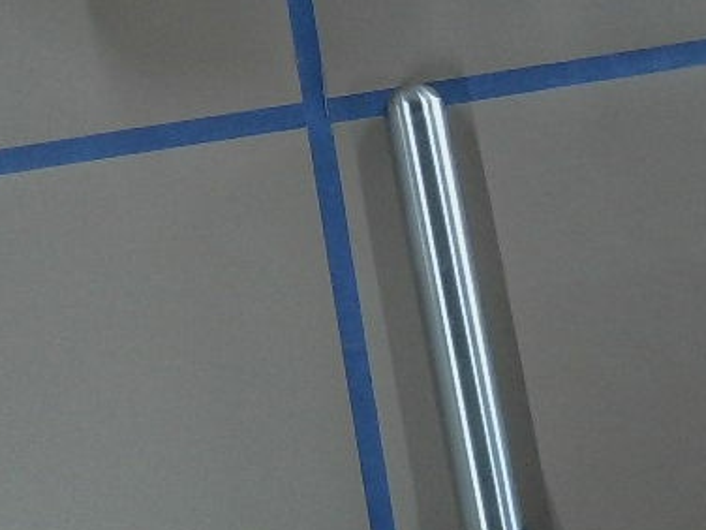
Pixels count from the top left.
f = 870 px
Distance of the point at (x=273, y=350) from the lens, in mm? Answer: Depth: 351 mm.
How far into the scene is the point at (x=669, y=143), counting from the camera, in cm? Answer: 34.7 cm, roughly.
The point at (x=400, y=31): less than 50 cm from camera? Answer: Yes.
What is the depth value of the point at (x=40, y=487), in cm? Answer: The depth is 35.4 cm.
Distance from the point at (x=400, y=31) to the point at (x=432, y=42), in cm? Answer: Just about 1.3 cm.
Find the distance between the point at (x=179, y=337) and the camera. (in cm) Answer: The point at (x=179, y=337) sits about 35.1 cm away.
